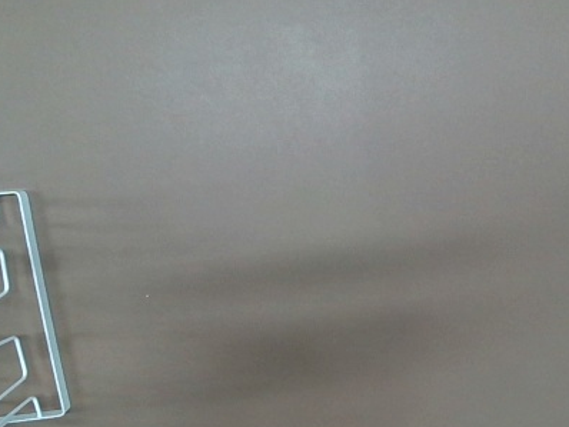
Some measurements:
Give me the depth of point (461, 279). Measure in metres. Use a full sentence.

The depth of point (461, 279) is 0.530 m.

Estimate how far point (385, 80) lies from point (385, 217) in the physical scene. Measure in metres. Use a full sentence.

The Euclidean distance from point (385, 217) to point (385, 80) measures 0.127 m.

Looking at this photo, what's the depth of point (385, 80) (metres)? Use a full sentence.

Along the camera's viewing axis, point (385, 80) is 0.511 m out.

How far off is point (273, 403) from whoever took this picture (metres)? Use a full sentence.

The camera sees point (273, 403) at a depth of 0.558 m.

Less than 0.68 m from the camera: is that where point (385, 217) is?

Yes

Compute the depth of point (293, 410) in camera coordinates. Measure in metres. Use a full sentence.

The camera is separated from point (293, 410) by 0.558 m.

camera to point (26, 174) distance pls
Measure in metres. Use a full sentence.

Judging by eye, point (26, 174) is 0.542 m from the camera.

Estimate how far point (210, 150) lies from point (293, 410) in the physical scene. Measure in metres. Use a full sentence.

Measured in 3D, the distance from point (293, 410) to point (210, 150) is 0.273 m.

